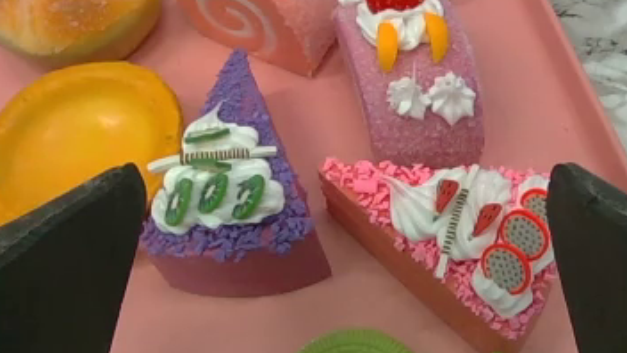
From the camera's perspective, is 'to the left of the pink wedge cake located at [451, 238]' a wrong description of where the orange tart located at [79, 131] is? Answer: no
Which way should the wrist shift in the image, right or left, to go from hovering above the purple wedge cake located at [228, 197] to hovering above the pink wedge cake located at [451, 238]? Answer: right
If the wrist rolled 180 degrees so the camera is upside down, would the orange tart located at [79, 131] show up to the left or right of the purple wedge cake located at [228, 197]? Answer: right
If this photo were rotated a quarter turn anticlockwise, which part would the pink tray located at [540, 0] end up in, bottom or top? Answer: top
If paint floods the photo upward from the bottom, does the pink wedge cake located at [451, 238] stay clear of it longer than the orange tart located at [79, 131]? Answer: no
